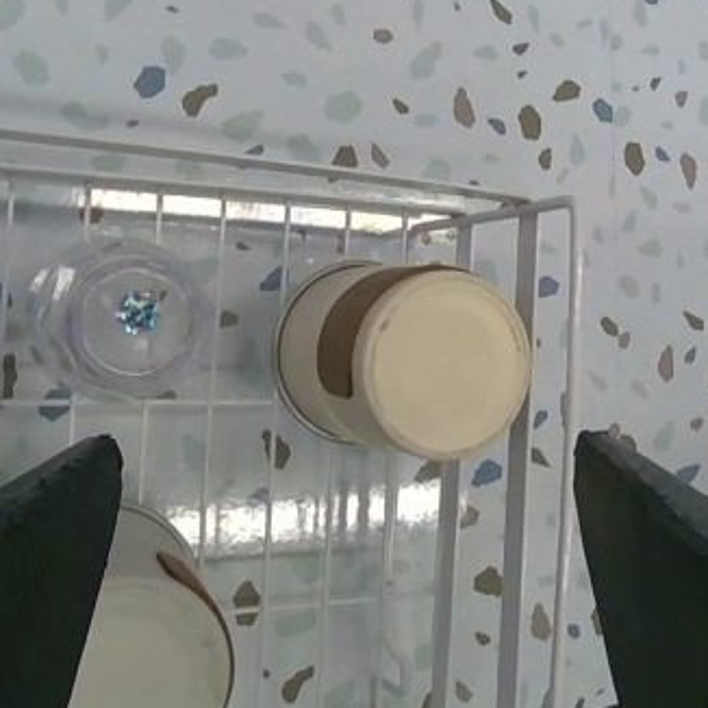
- width of the cream-beige cup at 405,359: 6.0 cm
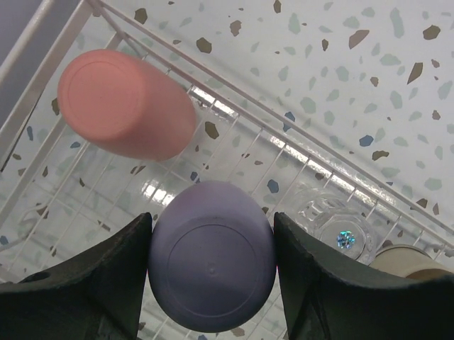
- width of the cup at 118,102: 5.8 cm
